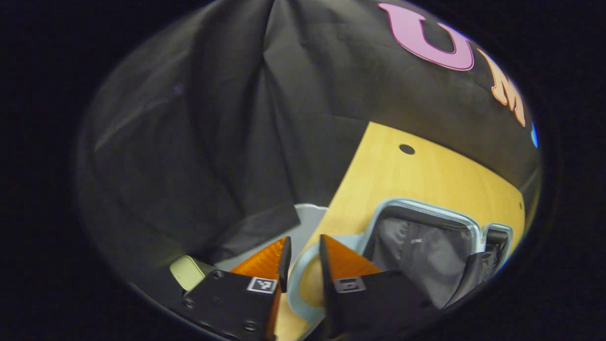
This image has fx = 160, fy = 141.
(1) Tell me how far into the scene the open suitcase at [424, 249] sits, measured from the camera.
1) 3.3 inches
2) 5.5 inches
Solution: 2) 5.5 inches
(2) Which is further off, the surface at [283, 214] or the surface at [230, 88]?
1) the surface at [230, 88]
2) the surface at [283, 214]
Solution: 2) the surface at [283, 214]
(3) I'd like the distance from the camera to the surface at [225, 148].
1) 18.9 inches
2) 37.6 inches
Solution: 1) 18.9 inches
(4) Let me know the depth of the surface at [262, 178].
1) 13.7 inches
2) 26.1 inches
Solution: 2) 26.1 inches
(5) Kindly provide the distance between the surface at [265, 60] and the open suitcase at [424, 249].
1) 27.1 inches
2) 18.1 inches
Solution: 1) 27.1 inches
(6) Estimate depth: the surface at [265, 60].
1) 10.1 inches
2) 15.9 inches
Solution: 2) 15.9 inches
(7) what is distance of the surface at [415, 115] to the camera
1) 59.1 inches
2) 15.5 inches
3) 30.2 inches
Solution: 2) 15.5 inches
